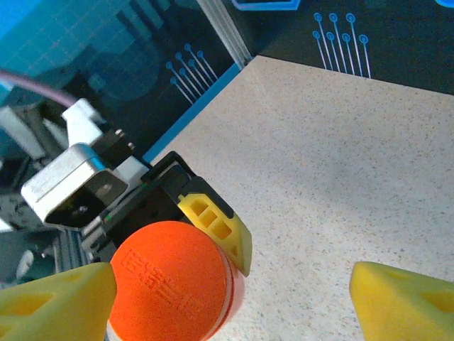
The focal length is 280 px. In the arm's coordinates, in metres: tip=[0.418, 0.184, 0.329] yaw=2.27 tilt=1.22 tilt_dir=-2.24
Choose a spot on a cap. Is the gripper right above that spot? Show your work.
Cap: pixel (170, 280)
Spot straight below the gripper: below the image
Offset right in the image: about -0.027 m
Offset up in the image: about 0.004 m
Image right, in the arm's axes = (cos(yaw), sin(yaw)) = (cos(2.27), sin(2.27)) = (-0.644, 0.765)
Image up, in the arm's axes = (-sin(yaw), cos(yaw)) = (-0.765, -0.644)
Move = offset right * image right + offset up * image up = -0.027 * (-0.644, 0.765) + 0.004 * (-0.765, -0.644) = (0.014, -0.023) m
New position = tip + move = (0.418, 0.184) + (0.014, -0.023) = (0.432, 0.161) m
Length of the move = sqrt(0.014^2 + (-0.023)^2) = 0.027 m
Lined up (within 0.02 m)? 0.027 >= 0.02, so no
